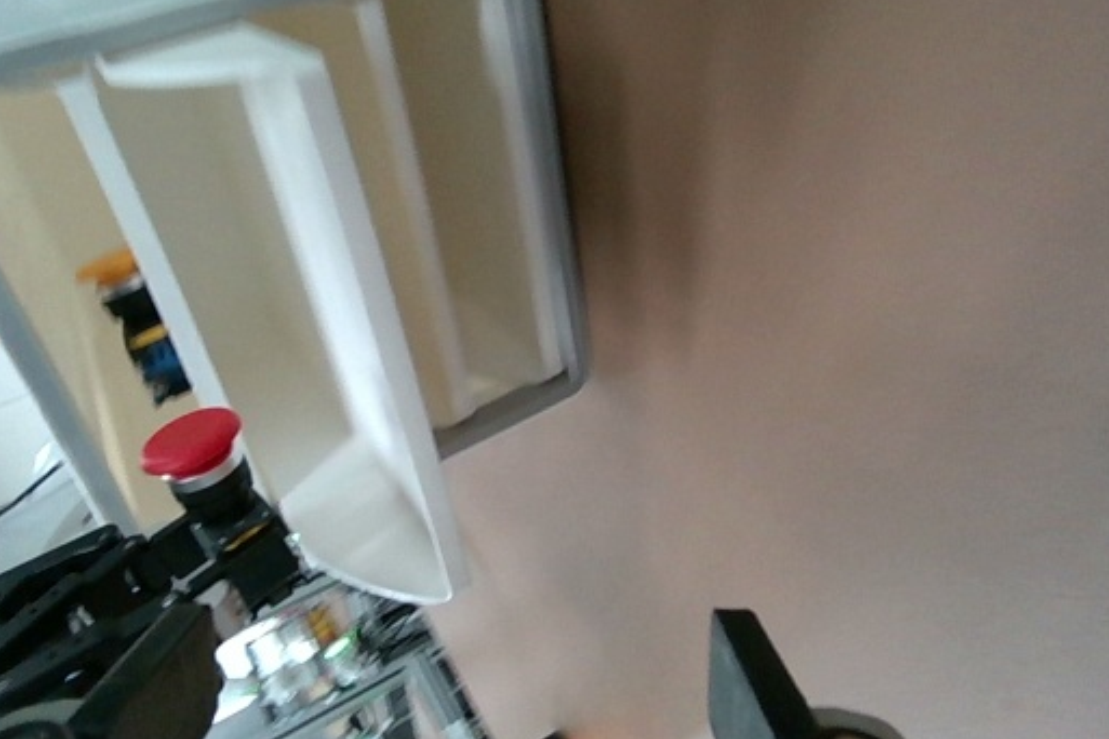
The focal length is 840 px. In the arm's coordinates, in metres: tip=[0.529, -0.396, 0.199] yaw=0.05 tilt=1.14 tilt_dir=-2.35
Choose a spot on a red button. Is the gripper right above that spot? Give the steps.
Red button: pixel (191, 446)
Where the gripper would land: (1066, 294)
Gap right in the picture ≈ -0.215 m
Gap up in the picture ≈ -0.134 m
Picture right, in the arm's axes = (cos(yaw), sin(yaw)) = (cos(0.05), sin(0.05)) = (0.999, 0.050)
Picture up, in the arm's axes = (-sin(yaw), cos(yaw)) = (-0.050, 0.999)
Move = gap right × picture right + gap up × picture up = -0.215 × (0.999, 0.050) + (-0.134) × (-0.050, 0.999) = (-0.208, -0.145) m
Target = tip + move = (0.529, -0.396) + (-0.208, -0.145) = (0.321, -0.541) m
Length of the move = √((-0.208)² + (-0.145)²) = 0.254 m
Lined up (within 0.02 m)? 0.254 ≥ 0.02, so no
